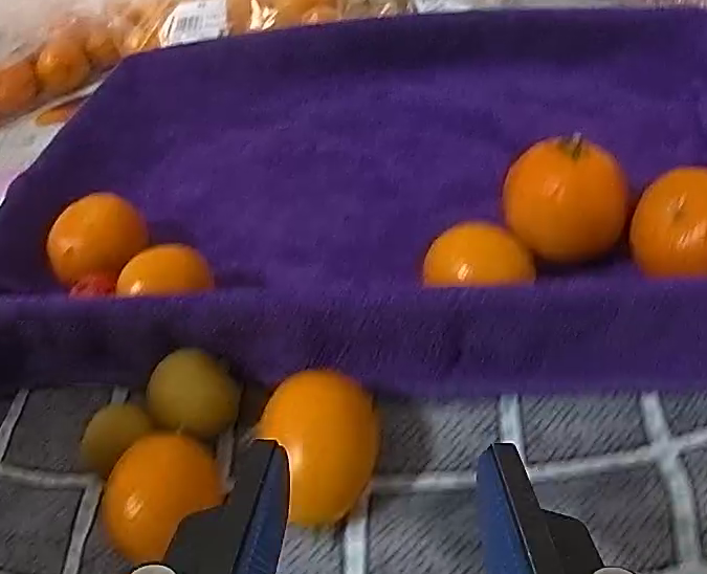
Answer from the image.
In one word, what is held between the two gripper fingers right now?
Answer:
Nothing
The purple towel located at <370, 129>: more than 0.4 m from the lens or not?
Answer:
no
Is the camera more than 0.4 m away from the surface at <192, 232>?
Answer:
no
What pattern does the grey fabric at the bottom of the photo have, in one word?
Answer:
Checked
Estimate depth: the surface at <636, 236>. I need it in meters.
Answer:
0.191
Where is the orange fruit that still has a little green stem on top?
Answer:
It is on the purple cloth, next to other orange fruits.
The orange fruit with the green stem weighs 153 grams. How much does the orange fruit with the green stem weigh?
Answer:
It weighs 153 grams.
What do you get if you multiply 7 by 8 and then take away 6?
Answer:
The result is 50
Find the real distance, not the image one, between the surface at <696, 372> and the purple towel located at <370, 129>. I need it in meters.
Answer:
0.187
